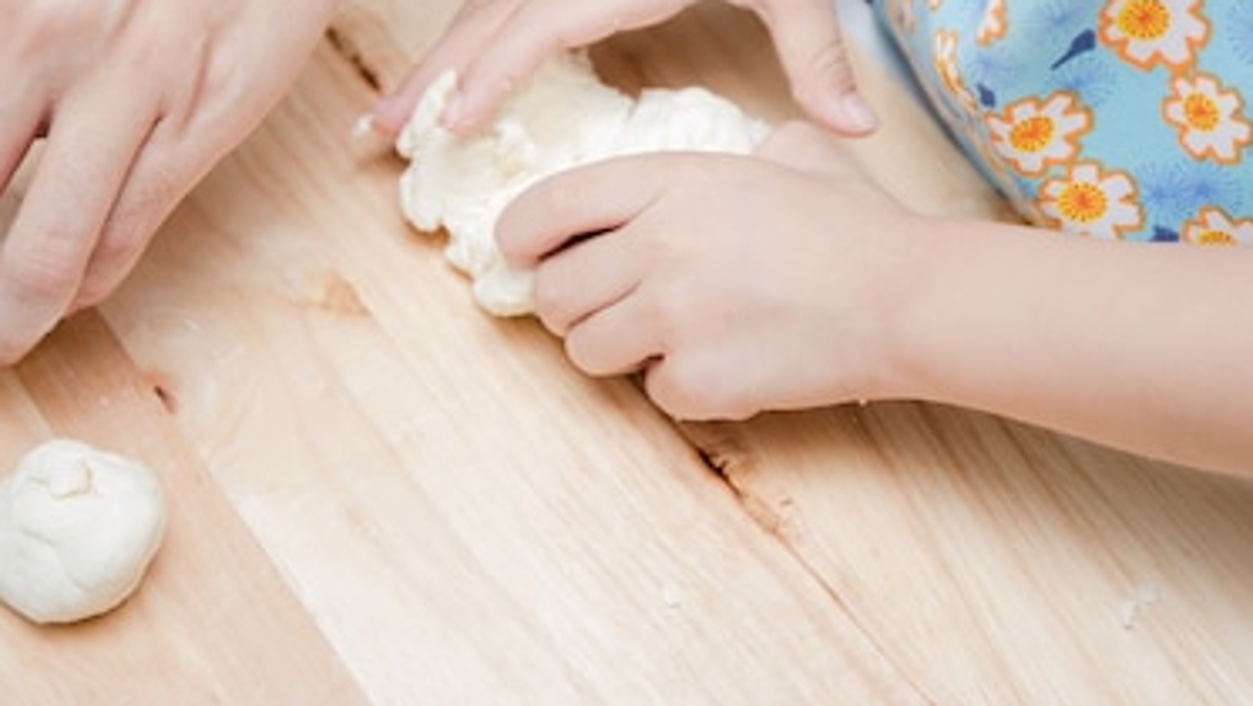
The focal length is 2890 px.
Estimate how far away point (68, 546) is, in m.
0.71
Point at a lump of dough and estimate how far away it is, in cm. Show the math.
Pixel: (542, 149)
Edges: (404, 210), (720, 95)
Apparent size = √((720 − 404)² + (210 − 95)²) = 336 px
Physical size ≈ 9.5 cm
Depth = focal length × physical size / apparent size = 2890 × 9.5 / 336 = 81.7 cm
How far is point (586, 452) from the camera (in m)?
0.78
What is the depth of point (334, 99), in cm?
84.1
